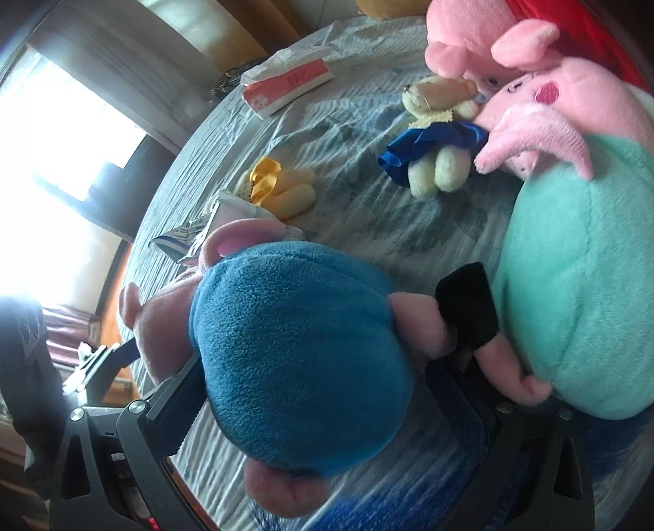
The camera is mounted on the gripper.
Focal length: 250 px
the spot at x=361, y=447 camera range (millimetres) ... 69
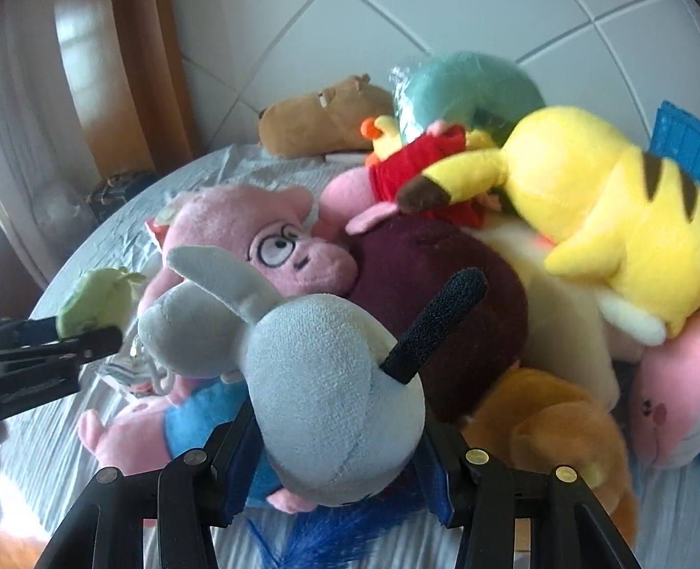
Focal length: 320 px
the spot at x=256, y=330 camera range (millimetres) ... 96
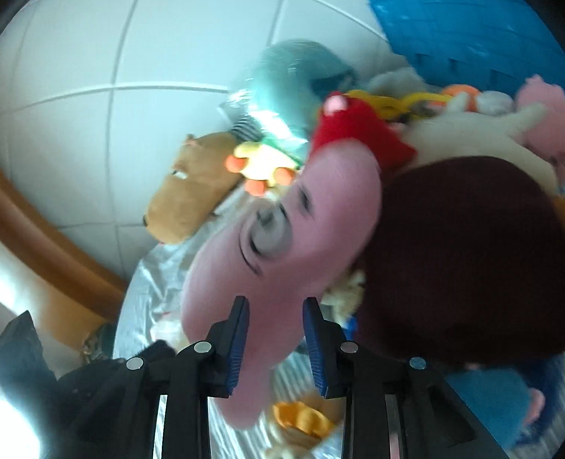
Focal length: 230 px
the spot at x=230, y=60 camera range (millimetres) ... 506
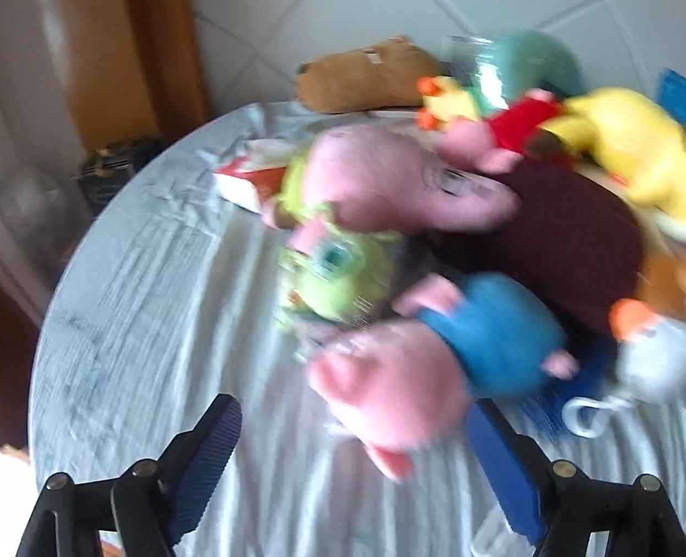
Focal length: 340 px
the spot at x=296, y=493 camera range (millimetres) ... 213
